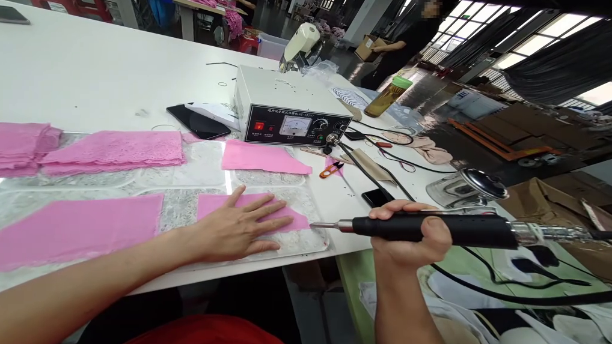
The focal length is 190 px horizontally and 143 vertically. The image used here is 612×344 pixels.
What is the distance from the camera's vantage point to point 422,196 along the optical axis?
553 mm

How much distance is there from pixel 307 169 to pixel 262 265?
0.797ft

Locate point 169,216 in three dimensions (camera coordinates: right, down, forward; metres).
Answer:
(-0.194, 0.084, 0.247)

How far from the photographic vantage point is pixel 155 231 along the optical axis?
0.749 feet

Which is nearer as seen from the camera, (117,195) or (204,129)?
(117,195)

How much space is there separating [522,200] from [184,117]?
1.39 meters

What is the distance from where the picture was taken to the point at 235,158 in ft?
1.15

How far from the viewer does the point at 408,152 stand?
2.358 ft

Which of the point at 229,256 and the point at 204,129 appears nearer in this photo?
the point at 229,256

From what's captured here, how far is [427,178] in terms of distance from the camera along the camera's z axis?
0.64 m

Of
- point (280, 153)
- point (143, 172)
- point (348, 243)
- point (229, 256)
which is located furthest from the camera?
point (280, 153)

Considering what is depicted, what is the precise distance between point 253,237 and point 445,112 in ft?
28.47

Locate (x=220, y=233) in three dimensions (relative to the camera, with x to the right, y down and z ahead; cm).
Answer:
(-10.4, 9.9, 22.3)

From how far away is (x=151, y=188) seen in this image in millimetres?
262

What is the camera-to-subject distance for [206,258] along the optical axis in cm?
21.1

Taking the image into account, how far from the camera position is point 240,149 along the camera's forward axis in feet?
1.22

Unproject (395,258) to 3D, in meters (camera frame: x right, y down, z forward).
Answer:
(0.099, 0.131, 0.246)

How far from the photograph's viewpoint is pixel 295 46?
67.2 centimetres

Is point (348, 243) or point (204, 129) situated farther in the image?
point (204, 129)

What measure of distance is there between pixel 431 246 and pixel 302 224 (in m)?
0.17

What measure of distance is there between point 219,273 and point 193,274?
0.106ft

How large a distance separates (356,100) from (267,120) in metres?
0.76

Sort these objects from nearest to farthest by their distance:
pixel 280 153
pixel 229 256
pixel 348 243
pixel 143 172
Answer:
pixel 229 256 < pixel 143 172 < pixel 348 243 < pixel 280 153
